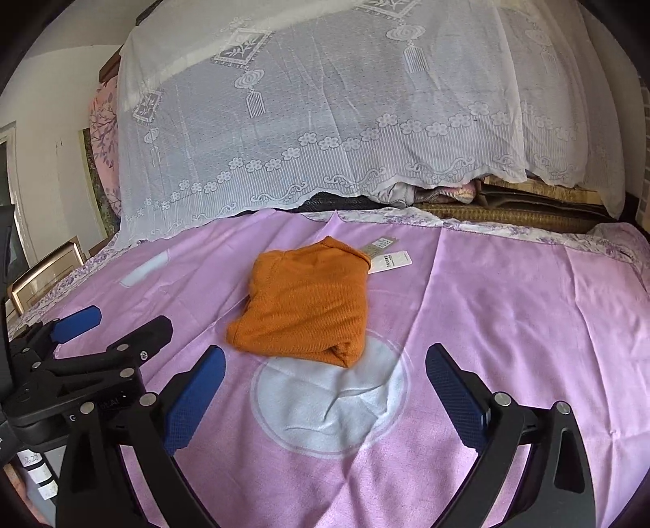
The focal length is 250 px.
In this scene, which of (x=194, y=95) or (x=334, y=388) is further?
(x=194, y=95)

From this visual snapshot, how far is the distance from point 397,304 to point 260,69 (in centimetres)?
70.8

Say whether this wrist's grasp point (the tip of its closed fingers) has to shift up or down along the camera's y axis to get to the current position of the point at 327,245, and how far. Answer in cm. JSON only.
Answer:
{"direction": "up", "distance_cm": 8.3}

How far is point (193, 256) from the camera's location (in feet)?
1.72

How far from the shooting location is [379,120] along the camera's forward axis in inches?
20.23

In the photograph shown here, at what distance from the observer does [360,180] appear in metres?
0.62

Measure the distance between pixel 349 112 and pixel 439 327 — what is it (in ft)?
1.80

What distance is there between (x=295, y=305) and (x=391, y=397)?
0.480ft

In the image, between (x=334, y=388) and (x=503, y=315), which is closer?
(x=334, y=388)

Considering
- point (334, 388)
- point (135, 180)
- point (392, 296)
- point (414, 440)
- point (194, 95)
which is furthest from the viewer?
point (135, 180)

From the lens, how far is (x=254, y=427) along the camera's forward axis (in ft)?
0.62

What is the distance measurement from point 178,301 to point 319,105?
567mm

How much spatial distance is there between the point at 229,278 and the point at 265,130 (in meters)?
0.46

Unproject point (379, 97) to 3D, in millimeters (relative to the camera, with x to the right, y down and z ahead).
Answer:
(128, -434, 485)

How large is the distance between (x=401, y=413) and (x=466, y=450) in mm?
68

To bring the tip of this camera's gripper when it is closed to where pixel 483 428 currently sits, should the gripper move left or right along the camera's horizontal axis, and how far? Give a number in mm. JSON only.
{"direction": "right", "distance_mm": 50}

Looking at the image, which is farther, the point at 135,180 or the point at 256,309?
the point at 135,180

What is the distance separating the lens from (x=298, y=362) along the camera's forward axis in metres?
0.25

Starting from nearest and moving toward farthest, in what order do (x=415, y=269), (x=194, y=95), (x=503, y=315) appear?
(x=503, y=315)
(x=415, y=269)
(x=194, y=95)

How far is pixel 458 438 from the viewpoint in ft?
0.49

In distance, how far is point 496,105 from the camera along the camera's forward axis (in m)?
0.37

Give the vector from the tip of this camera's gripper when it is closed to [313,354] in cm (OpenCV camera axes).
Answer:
(-1.5, 4.5, 12.3)

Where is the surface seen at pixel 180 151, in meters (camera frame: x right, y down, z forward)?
(-0.494, -0.423, 0.663)

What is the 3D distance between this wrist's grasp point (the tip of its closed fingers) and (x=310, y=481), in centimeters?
11.8

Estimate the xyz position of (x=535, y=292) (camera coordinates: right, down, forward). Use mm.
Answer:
(304, 23, 272)

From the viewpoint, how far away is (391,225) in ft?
1.57

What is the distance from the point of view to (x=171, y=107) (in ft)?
1.94
